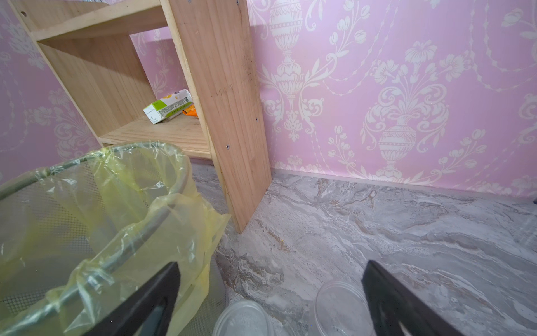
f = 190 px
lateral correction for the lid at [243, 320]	left
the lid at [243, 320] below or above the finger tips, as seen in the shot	below
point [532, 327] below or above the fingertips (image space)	below
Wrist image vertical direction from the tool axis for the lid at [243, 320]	down
